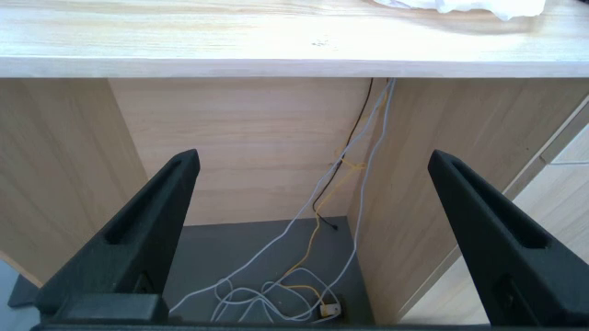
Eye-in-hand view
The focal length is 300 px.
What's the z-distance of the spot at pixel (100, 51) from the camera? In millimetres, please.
259 mm

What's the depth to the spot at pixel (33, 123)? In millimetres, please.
514 mm

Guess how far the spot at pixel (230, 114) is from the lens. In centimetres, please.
86.6 cm

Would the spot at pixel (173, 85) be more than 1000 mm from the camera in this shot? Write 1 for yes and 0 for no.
0

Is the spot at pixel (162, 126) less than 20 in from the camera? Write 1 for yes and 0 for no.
0

